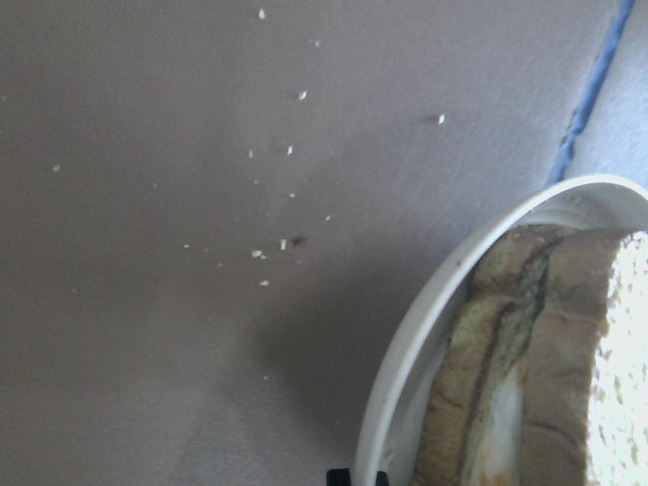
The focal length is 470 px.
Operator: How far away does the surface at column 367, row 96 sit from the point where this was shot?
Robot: 176 mm.
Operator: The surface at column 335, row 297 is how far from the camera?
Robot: 184 mm.
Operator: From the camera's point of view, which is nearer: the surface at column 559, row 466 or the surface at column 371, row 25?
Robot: The surface at column 559, row 466.
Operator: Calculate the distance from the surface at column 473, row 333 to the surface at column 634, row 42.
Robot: 178 mm.
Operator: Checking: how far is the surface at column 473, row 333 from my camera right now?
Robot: 155 mm.
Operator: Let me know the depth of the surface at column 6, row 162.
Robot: 134 mm.
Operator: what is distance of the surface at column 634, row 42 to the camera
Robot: 226 mm.
